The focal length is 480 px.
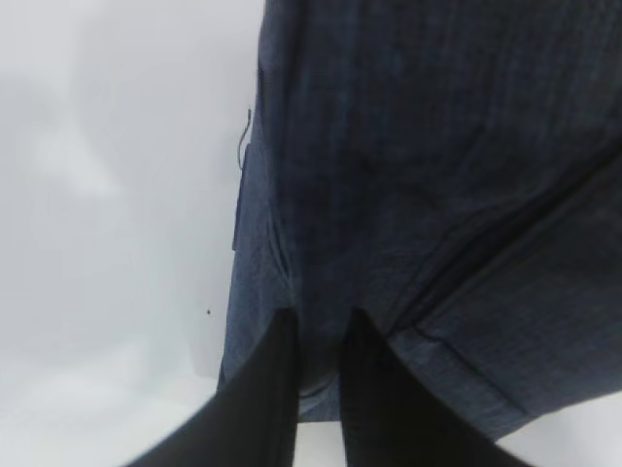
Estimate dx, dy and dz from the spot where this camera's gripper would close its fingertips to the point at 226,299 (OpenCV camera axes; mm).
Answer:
(-43, 7, 111)

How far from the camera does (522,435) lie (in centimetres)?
22.6

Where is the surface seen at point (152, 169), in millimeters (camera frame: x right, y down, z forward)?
(-84, -26, 255)

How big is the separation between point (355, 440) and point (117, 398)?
0.15 metres

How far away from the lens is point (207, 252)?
0.24 meters

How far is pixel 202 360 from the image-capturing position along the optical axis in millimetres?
218

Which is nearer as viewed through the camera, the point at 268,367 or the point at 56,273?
the point at 268,367

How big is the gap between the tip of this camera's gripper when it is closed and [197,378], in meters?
0.12

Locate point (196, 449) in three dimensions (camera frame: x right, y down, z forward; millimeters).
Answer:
(-15, 31, 64)

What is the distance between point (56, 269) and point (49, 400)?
0.191 ft

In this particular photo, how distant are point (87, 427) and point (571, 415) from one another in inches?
8.71

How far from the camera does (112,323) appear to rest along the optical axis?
219 mm

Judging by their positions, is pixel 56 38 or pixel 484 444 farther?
pixel 56 38

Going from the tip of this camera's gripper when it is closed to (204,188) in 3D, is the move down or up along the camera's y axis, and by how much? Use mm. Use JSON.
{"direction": "up", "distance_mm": 48}

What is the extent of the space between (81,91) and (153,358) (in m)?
0.15

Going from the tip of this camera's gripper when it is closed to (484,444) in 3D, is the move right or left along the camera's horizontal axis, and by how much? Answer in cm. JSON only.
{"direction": "right", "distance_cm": 2.1}

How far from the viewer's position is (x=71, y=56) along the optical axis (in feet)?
0.91

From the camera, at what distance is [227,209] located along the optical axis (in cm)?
25.2

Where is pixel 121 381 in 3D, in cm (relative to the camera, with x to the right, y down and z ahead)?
(-8.2, 7.1, 20.9)

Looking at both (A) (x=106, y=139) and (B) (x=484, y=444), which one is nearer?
(B) (x=484, y=444)

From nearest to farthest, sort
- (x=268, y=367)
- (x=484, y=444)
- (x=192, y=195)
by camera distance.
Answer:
(x=484, y=444)
(x=268, y=367)
(x=192, y=195)

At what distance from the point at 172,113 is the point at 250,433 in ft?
0.76

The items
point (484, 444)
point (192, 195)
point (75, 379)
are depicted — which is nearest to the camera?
point (484, 444)

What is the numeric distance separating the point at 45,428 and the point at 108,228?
91 millimetres

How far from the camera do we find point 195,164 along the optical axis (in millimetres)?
260

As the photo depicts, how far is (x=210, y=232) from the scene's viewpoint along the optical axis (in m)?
0.24

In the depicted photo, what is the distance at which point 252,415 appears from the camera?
7.4 centimetres
